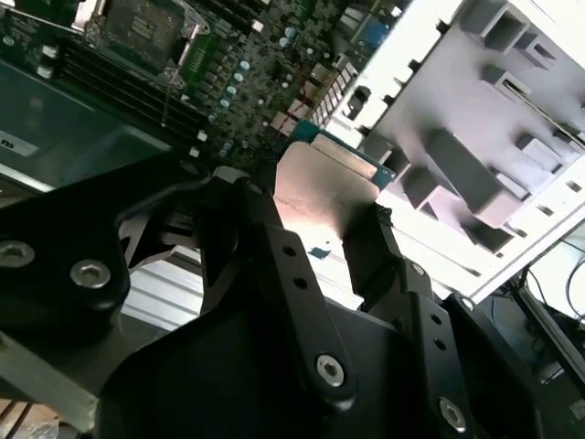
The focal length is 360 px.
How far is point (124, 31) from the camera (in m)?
0.32
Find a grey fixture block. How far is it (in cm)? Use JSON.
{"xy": [531, 46], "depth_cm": 31.9}
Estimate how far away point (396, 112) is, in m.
0.38
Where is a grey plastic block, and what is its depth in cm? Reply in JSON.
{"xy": [490, 201], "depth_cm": 27.2}
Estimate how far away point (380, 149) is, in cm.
37.4
